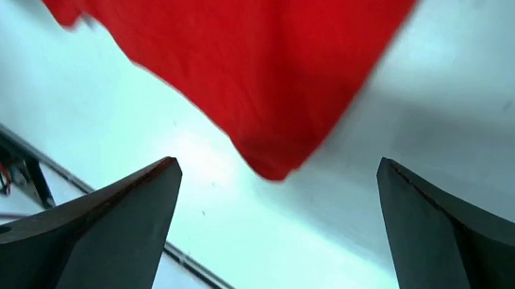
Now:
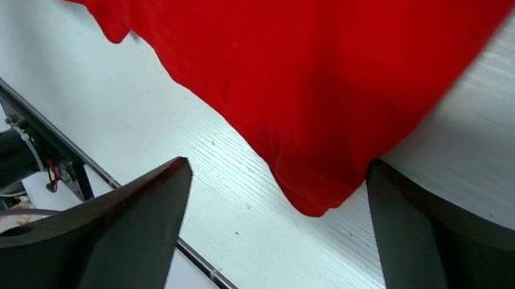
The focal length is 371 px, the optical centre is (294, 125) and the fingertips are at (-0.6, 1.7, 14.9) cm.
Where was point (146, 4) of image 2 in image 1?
out of view
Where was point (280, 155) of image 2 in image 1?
[241, 126]
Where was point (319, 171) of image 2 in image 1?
[277, 137]
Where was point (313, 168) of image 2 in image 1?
[272, 134]
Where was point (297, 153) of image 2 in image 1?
[258, 123]
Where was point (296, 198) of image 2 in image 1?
[259, 164]
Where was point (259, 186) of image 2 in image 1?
[222, 161]
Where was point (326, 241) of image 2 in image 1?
[288, 206]
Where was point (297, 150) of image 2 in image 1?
[258, 119]
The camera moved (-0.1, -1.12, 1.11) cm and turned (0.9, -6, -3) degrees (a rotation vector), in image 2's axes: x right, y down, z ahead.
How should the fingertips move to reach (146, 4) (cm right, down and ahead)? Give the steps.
Match in image 1: out of view, so can't triangulate
Depth by eye ≈ 19.0 cm
Right of the camera ≈ -7.7 cm
Down from the camera ≈ -6.3 cm
From the fingertips = (right, down, depth) − fingertips = (-7.7, -6.3, 19.0) − (-0.6, 1.7, 14.9) = (-7.1, -8.0, 4.1) cm
Between the fingers? no
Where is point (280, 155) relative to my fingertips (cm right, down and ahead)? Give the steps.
Match in image 1: (241, 126)
Lens distortion: small
Without the rotation = (241, 126) rotated by (-0.9, 6, 3) degrees = (280, 130)
Disparity in y = 130 − 155 = -25 px
Pixels from centre = 130 − 125 = 5 px
Depth = (focal length × move down − pixels from centre × move ahead) / disparity = (371 × (-1.12) − 5 × 1.11) / (-25) = (-415.52 − 5.55) / (-25) = -421.07 / (-25) = 16.8 cm
Right of the camera = (x − centre x) × depth / focal length = (280 − 294) × 16.8 / 371 = -0.6 cm
Down from the camera = (y − centre y) × depth / focal length = (155 − 125) × 16.8 / 371 = 1.4 cm
From the fingertips = (right, down, depth) − fingertips = (-0.6, 1.4, 16.8) − (-0.6, 1.7, 14.9) = (0.0, -0.3, 1.9) cm
Between the fingers? maybe
